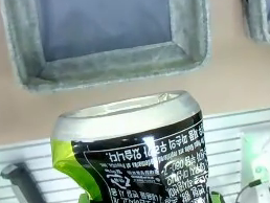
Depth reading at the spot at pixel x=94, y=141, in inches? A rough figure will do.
4 in

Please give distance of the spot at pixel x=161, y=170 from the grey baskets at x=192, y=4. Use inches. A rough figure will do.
19 in

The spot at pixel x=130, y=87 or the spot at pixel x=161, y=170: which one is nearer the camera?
the spot at pixel x=161, y=170

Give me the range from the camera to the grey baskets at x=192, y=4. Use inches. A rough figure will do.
22 in

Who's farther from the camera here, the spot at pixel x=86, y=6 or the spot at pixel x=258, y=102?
the spot at pixel x=258, y=102

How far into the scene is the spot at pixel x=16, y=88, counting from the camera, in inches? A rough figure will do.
24 in

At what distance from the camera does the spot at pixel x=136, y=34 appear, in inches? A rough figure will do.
23 in

